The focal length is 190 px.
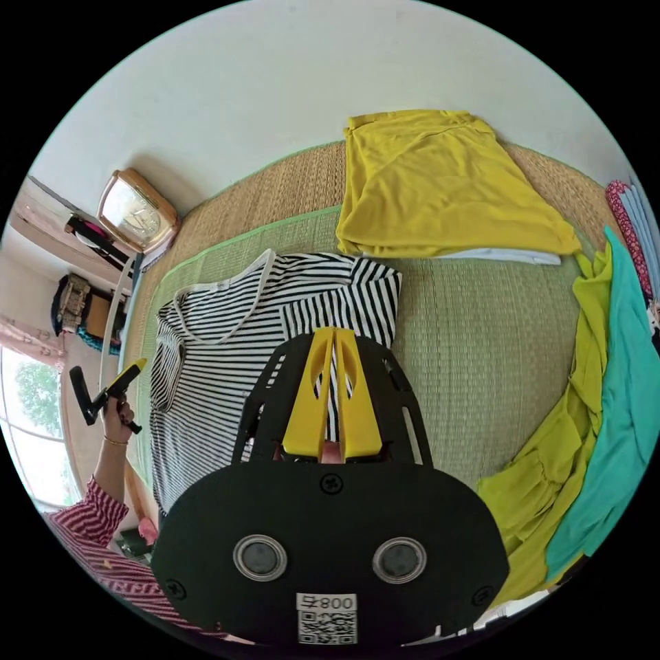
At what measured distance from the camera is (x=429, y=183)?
0.180 meters

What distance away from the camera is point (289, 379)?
83 millimetres

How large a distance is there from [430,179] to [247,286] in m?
0.311

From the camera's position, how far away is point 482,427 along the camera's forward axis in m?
0.152

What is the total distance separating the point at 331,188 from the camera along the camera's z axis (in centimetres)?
28.4

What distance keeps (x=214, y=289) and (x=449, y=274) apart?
1.278ft

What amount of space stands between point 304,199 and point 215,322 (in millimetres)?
276

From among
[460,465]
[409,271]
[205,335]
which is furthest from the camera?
[205,335]

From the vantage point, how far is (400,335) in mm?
207

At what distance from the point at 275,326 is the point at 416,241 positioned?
8.06 inches

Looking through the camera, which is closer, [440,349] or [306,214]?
[440,349]

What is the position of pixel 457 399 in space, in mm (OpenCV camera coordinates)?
(130, 66, 170)

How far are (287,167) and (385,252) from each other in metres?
0.374

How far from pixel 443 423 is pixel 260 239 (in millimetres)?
392

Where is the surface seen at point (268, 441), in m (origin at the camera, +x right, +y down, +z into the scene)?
(-0.023, 0.037, 0.060)

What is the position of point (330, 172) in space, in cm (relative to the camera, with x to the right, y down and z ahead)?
(-0.5, -31.5, 29.4)

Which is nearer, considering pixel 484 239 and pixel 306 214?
pixel 484 239

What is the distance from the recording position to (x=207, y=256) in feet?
1.210

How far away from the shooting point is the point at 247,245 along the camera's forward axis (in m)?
0.323

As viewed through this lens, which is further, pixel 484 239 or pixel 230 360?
pixel 230 360

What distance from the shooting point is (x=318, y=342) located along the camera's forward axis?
105 millimetres

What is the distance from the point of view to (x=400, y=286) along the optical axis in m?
0.205

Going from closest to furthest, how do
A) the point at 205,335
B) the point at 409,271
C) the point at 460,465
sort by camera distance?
the point at 460,465
the point at 409,271
the point at 205,335
